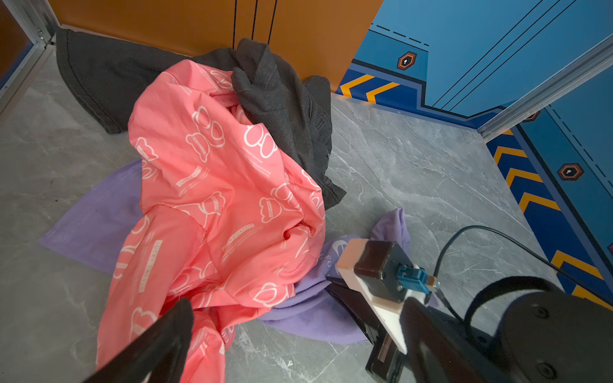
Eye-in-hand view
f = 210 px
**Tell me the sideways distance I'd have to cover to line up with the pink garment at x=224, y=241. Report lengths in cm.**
8.0 cm left, approximately.

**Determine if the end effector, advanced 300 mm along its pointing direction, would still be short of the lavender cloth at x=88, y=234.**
Nope

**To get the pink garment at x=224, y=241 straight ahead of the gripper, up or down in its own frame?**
Move down.

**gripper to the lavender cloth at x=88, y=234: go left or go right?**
Pretty sure it's left.

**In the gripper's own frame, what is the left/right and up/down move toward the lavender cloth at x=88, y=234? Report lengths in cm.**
It's 26.8 cm left and 8.5 cm down.

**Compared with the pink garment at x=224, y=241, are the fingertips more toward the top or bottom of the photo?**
The fingertips are nearer the bottom of the photo than the pink garment at x=224, y=241.

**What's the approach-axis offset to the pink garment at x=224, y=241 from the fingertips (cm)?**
Estimated 12.5 cm.

